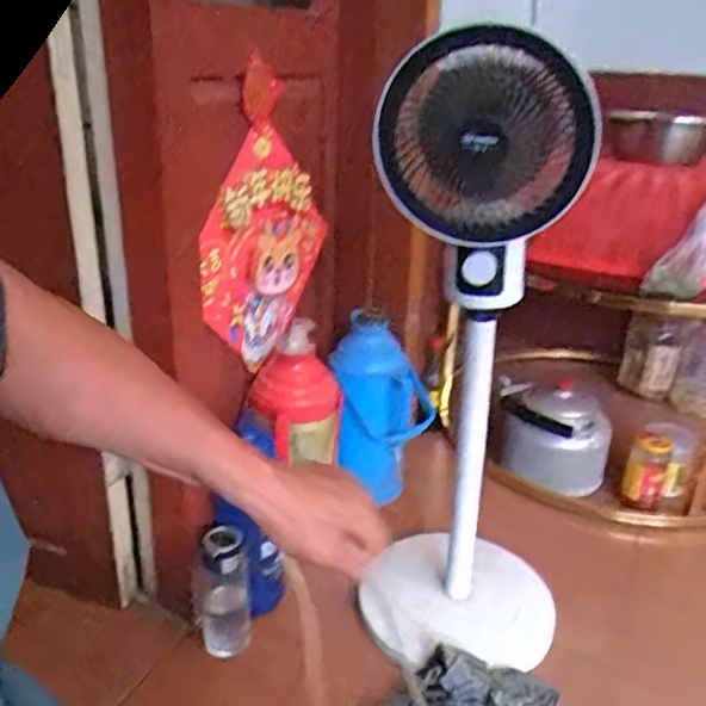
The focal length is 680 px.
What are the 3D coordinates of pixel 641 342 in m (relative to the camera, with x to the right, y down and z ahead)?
(0.742, -0.026, 1.755)

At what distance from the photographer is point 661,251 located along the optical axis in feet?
3.440

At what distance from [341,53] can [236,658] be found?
984 millimetres

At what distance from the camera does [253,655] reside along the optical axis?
3.342ft

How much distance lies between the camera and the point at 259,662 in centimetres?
101.2

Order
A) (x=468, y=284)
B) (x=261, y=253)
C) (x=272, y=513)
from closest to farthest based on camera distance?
(x=272, y=513)
(x=468, y=284)
(x=261, y=253)

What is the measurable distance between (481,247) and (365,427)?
0.514 meters

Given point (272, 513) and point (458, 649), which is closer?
point (272, 513)

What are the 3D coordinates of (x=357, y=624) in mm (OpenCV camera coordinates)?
(6, 408, 1023)

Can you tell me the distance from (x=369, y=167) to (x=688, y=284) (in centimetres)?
58.4

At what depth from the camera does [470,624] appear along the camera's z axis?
1.006m

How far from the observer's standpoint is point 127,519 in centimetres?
99.2

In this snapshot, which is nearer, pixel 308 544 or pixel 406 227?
pixel 308 544

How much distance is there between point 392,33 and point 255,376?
58.3 centimetres

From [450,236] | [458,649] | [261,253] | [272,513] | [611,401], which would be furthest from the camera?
[611,401]

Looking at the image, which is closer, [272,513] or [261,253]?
[272,513]

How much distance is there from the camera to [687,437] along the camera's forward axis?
1351mm

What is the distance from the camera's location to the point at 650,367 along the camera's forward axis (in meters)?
1.749

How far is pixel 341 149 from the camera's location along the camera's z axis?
124.6cm

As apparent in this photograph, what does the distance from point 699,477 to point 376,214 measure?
812 millimetres

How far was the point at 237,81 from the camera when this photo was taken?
92.4 cm

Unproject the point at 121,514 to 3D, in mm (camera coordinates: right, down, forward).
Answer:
(-334, 233, 981)

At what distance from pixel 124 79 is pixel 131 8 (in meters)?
0.076
